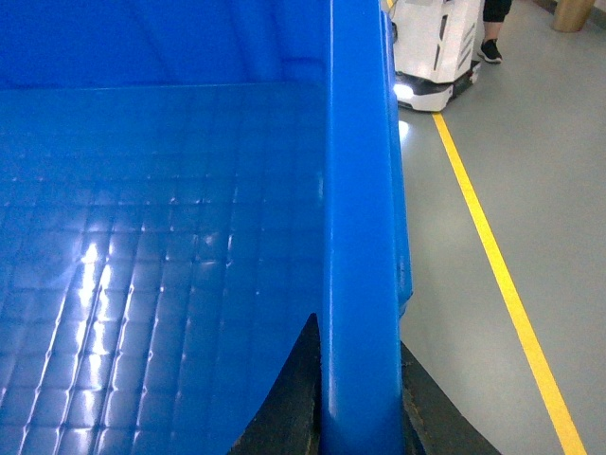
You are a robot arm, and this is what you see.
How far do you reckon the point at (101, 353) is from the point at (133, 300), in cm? My estimate is 3.7 cm.
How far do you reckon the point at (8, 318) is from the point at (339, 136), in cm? My estimate is 26.5 cm.
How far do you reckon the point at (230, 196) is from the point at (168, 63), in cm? My estimate is 11.7 cm.
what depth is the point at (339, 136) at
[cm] 9.4 cm, roughly.
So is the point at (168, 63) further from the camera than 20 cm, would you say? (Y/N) Y
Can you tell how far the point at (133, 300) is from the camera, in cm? 24.9 cm.
